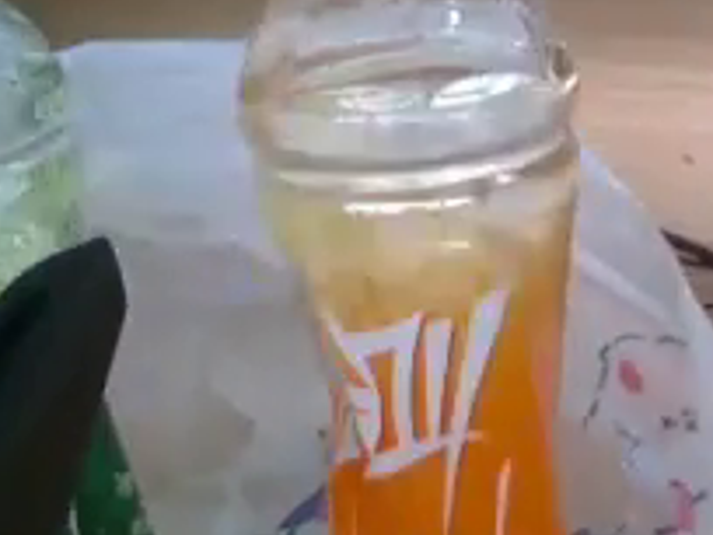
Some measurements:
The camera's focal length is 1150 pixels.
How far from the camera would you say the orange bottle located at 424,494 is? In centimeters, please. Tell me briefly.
Along the camera's viewing axis, the orange bottle located at 424,494 is 22.3cm out.
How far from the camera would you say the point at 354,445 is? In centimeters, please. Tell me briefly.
Along the camera's viewing axis, the point at 354,445 is 22.8cm out.
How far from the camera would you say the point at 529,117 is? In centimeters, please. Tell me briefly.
Along the camera's viewing axis, the point at 529,117 is 19.8cm out.
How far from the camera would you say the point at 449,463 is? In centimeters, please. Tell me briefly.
Along the camera's viewing axis, the point at 449,463 is 22.0cm out.
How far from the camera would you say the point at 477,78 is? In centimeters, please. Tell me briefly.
Along the camera's viewing axis, the point at 477,78 is 19.5cm out.
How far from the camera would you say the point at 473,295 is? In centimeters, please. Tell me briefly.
Along the camera's viewing axis, the point at 473,295 is 20.7cm out.
